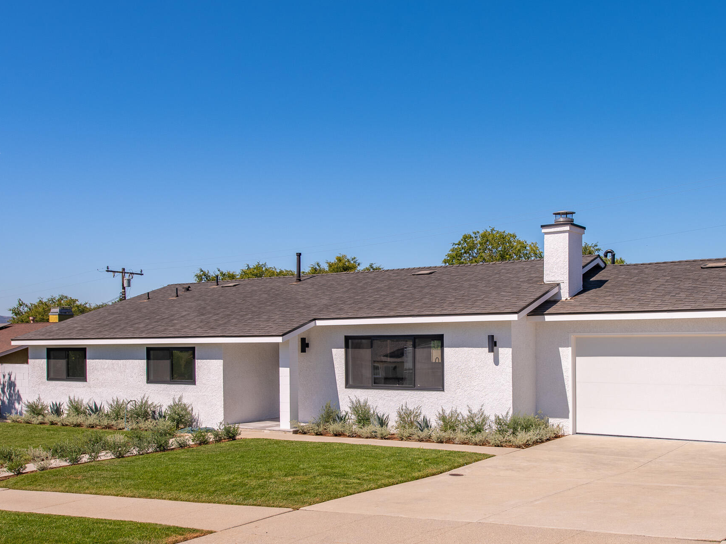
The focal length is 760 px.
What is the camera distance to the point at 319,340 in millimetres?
18932

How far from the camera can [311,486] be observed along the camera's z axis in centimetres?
1099

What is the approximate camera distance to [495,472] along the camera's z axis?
12.1 metres

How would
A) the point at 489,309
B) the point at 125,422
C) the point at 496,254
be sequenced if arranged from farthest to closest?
the point at 496,254, the point at 125,422, the point at 489,309

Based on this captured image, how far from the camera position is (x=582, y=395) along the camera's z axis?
637 inches

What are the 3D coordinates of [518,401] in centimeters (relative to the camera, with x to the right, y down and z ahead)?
(335, 279, 1603)

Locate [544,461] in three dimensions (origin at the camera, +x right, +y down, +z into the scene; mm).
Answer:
(3193, 3328, 13000)

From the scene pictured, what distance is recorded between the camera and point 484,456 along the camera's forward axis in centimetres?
1368

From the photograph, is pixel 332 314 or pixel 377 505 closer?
pixel 377 505

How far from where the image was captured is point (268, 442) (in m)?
16.1

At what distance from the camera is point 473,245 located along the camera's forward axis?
175ft

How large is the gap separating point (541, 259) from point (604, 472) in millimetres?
9787

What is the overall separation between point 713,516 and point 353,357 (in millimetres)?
11050

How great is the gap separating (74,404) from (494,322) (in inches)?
514

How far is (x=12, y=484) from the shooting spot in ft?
41.7

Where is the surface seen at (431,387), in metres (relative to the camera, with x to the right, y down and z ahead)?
(1.57, 2.63, 17.13)

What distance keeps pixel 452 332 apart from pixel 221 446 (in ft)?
18.0

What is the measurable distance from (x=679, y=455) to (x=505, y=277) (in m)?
7.21

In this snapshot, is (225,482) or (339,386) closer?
(225,482)

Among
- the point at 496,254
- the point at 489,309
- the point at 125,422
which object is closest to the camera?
the point at 489,309

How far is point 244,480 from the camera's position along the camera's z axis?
11.7 meters

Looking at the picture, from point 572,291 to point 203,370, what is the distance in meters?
9.68
